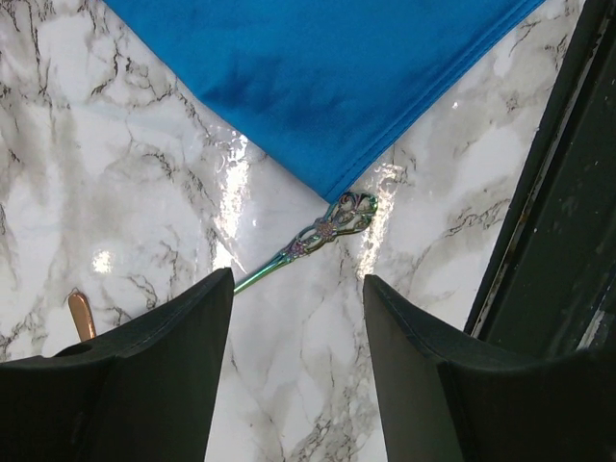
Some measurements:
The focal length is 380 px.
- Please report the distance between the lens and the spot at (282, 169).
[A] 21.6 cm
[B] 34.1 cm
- [A] 21.6 cm
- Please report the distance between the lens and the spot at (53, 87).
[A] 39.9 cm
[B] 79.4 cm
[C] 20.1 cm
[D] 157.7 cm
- [C] 20.1 cm
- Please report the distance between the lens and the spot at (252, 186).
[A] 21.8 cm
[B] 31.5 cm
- [A] 21.8 cm
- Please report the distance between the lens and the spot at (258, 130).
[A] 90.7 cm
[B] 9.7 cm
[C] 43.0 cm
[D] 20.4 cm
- [D] 20.4 cm
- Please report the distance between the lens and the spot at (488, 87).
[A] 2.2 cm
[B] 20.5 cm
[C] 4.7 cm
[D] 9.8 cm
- [B] 20.5 cm
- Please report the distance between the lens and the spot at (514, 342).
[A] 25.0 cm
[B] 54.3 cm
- [A] 25.0 cm
